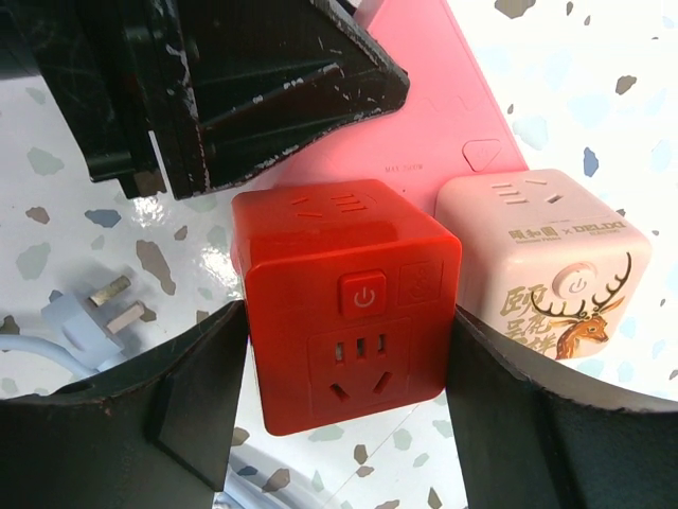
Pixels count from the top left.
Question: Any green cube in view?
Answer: Nope

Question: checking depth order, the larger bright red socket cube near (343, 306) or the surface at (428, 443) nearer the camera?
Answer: The larger bright red socket cube near (343, 306)

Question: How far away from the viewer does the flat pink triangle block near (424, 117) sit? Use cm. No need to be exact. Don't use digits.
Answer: Sixteen centimetres

